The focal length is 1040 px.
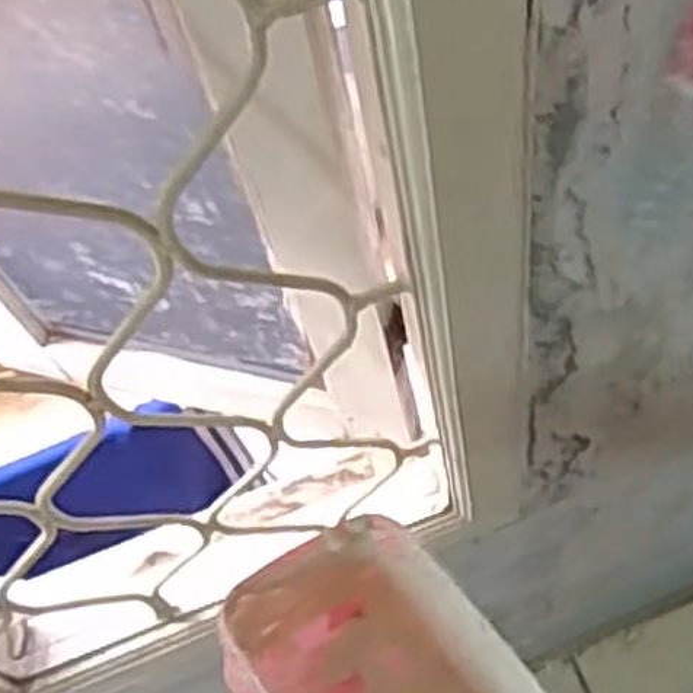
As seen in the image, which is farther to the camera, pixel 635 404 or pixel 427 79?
pixel 635 404

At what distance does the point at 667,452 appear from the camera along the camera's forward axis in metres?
0.957

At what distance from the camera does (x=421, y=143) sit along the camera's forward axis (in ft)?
1.454

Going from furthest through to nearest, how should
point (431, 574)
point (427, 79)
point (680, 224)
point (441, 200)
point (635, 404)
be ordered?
point (635, 404)
point (680, 224)
point (431, 574)
point (441, 200)
point (427, 79)

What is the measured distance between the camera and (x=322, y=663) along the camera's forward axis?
1.869 ft

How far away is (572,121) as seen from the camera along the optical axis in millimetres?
461

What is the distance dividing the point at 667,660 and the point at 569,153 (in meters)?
1.265

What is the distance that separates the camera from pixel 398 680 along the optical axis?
1.852 feet

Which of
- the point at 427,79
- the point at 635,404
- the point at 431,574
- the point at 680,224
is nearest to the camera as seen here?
the point at 427,79

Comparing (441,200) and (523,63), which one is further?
(441,200)

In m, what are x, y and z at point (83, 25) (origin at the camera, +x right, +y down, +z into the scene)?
(-0.129, -0.161, 0.558)

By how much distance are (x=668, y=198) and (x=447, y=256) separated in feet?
0.444

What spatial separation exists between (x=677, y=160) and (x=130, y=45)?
28.4 cm

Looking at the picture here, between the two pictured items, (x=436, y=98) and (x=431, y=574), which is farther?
(x=431, y=574)

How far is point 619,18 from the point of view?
414 mm

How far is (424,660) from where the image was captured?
0.567 meters

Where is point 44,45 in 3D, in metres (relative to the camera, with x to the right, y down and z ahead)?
(-0.155, -0.157, 0.584)

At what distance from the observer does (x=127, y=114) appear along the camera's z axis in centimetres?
62.0

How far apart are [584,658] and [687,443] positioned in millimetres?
746

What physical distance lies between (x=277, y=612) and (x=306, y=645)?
2.4 centimetres

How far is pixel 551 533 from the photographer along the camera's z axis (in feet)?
3.424

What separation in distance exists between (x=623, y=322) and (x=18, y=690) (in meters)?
0.566

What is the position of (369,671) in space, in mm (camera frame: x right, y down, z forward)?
(13, 179, 567)
